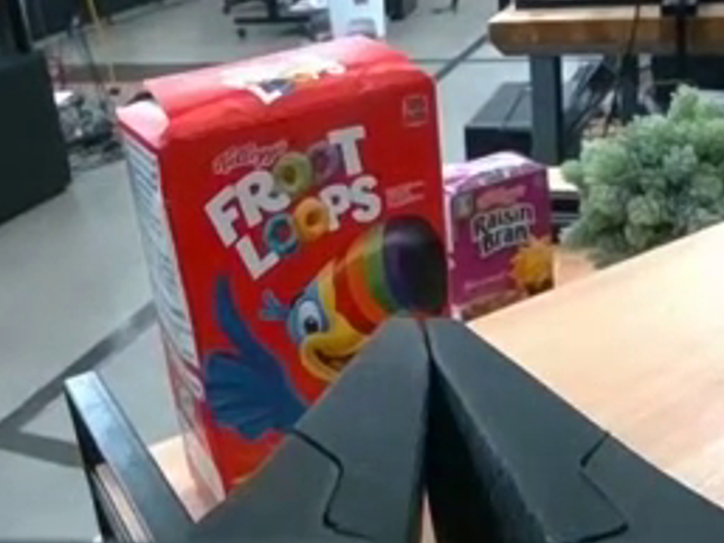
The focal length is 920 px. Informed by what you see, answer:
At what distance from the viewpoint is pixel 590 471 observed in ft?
0.229

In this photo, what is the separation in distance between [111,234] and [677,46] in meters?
2.093

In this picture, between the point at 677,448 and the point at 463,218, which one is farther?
the point at 463,218

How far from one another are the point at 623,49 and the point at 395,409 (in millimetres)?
1722

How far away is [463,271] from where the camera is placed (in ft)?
1.912

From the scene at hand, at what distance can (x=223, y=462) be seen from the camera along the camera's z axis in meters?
0.237

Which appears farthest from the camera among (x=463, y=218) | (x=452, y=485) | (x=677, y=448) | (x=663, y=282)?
(x=463, y=218)

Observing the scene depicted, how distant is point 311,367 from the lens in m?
0.240

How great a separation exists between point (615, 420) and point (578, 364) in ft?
0.125

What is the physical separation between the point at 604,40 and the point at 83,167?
274.0cm

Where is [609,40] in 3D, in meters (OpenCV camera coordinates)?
(0.460, -0.430, 1.673)

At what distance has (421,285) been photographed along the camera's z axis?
9.83 inches

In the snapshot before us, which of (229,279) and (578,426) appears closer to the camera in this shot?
(578,426)

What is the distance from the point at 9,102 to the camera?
333.3cm

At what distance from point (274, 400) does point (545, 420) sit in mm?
165

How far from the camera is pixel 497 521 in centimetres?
7.4

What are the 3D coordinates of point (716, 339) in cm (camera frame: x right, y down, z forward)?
(13.2, 2.5, 34.4)

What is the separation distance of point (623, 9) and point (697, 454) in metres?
1.570

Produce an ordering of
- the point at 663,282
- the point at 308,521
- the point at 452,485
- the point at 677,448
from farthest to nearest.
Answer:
the point at 663,282 > the point at 677,448 > the point at 452,485 > the point at 308,521

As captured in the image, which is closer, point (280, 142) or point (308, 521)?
point (308, 521)

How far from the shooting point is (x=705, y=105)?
612 millimetres

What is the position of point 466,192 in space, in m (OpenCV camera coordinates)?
(0.065, -0.050, 0.570)

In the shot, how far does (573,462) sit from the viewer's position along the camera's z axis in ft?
0.232
